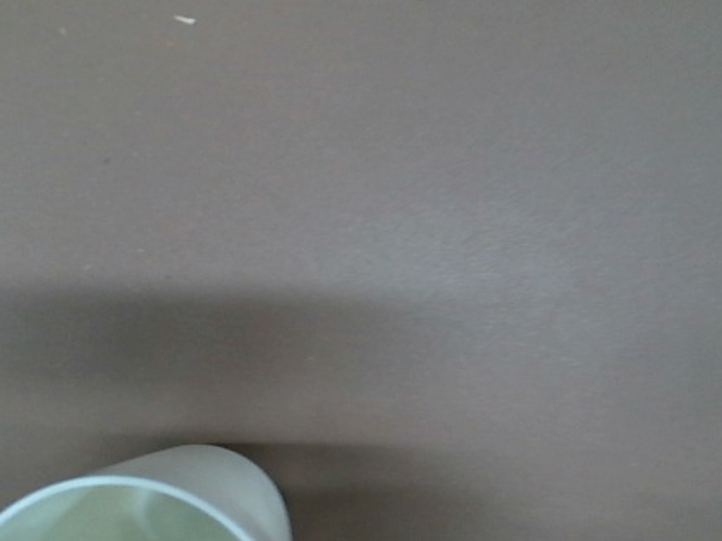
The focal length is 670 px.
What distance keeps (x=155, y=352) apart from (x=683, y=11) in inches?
7.95

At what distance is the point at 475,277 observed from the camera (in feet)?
0.702

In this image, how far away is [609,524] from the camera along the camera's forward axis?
21.0cm

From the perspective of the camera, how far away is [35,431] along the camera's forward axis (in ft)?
0.684

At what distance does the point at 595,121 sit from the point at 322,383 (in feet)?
0.399

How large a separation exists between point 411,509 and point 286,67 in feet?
0.483

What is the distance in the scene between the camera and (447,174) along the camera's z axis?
216 mm

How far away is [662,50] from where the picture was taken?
21.9cm

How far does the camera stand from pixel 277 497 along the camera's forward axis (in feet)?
0.659

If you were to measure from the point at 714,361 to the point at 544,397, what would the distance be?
5.7 centimetres

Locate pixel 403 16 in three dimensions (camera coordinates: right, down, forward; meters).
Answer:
(0.013, -0.081, 0.218)

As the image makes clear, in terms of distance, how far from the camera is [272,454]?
210 mm

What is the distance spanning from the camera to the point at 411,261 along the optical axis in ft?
0.702

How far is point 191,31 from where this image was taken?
216mm

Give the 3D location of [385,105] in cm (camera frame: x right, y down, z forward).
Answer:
(0.8, -5.2, 21.6)

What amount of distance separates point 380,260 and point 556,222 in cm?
5.7

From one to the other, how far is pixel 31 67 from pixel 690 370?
233 millimetres

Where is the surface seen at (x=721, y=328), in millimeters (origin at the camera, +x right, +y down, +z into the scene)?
(116, 19, 215)
